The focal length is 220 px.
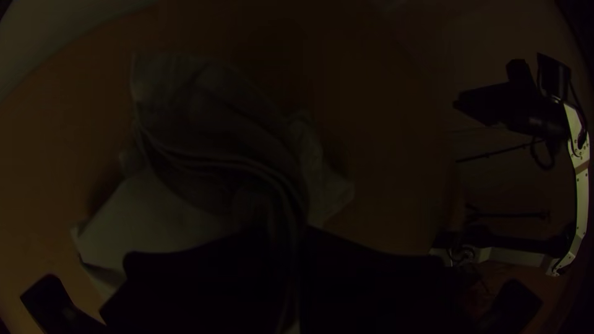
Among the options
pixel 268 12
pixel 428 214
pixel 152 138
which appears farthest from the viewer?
pixel 428 214

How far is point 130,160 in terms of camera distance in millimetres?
173

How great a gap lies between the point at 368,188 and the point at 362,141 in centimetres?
8.1

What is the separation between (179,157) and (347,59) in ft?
1.22

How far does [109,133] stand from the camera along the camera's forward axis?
192mm

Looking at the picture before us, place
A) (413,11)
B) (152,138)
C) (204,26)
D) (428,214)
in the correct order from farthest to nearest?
(413,11) → (428,214) → (204,26) → (152,138)

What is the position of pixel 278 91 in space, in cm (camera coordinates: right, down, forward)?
(-0.8, -11.4, 29.8)

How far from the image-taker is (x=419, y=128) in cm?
45.9

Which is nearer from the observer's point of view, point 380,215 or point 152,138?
point 152,138

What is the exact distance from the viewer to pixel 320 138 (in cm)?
31.4

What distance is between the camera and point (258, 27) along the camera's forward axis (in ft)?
1.01

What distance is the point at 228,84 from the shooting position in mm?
217

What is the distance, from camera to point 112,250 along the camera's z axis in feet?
0.48

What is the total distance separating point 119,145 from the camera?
0.578ft

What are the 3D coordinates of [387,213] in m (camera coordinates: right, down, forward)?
(0.190, 0.080, 0.353)

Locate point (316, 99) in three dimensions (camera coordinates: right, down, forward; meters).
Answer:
(0.052, -0.111, 0.325)

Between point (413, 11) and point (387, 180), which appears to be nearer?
point (387, 180)

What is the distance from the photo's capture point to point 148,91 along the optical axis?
0.18 meters

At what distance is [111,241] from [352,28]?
60.8 cm

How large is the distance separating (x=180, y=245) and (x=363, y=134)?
327 mm

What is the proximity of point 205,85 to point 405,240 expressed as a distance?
0.44 meters

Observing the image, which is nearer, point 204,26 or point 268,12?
point 204,26

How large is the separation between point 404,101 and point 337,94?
0.23 m
